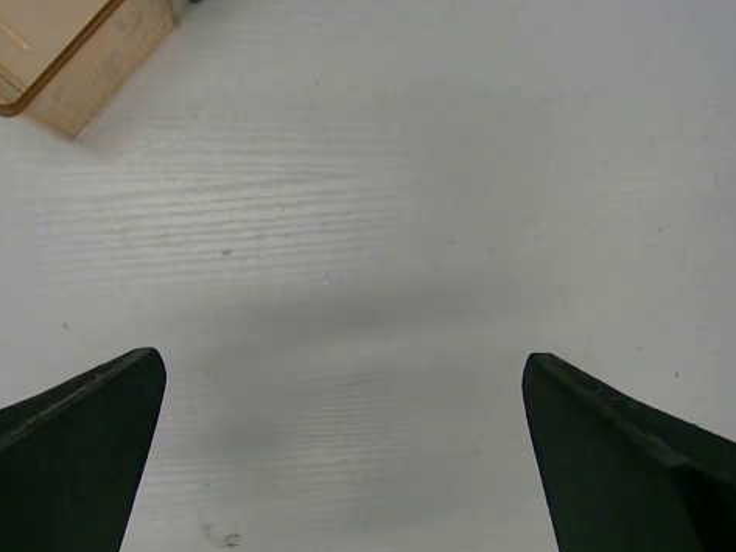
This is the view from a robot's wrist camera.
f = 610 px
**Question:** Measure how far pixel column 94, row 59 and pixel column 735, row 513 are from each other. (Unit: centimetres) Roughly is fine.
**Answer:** 23 cm

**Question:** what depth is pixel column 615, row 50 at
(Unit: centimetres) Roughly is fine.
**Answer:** 30 cm

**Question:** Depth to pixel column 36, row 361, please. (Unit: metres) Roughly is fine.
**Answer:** 0.25 m

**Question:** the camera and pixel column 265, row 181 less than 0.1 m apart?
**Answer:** no

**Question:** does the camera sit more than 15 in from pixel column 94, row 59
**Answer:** no

